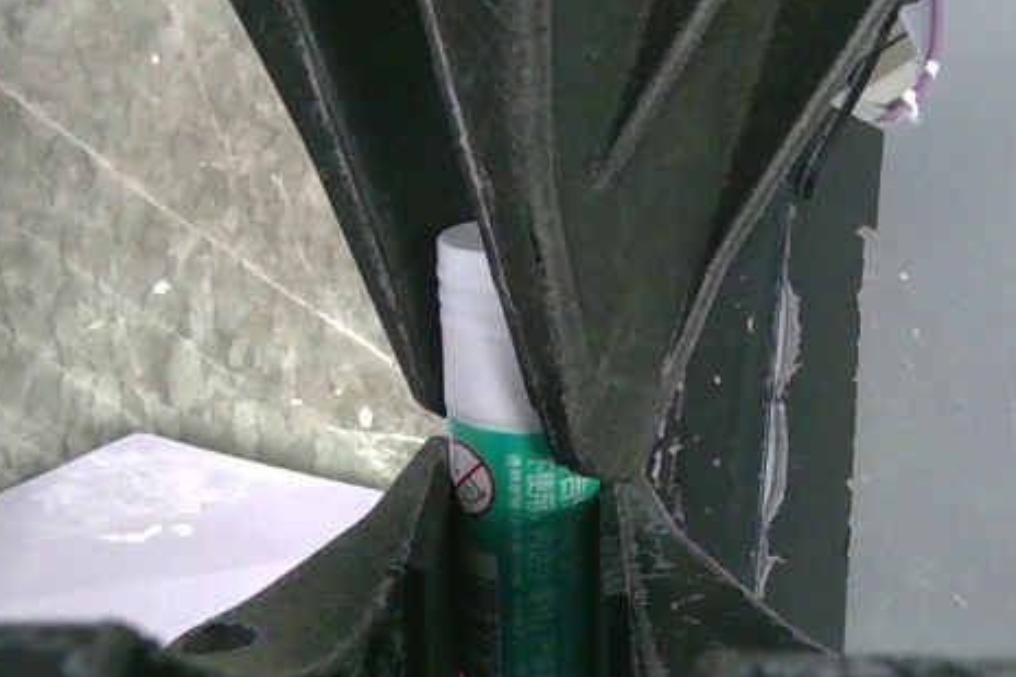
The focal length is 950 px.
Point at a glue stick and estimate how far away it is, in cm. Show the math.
Position in the image: (522, 498)
Edge pixels: (456, 520), (594, 512)
Size in pixels = sqrt((594 - 456)**2 + (520 - 512)**2) = 138 px
Real size ~ 1.6 cm
Distance from the camera = focal length * real size / size in pixels = 950 * 1.6 / 138 = 11.0 cm
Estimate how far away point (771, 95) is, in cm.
10.6
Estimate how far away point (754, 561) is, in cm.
45.9
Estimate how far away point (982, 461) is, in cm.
54.1
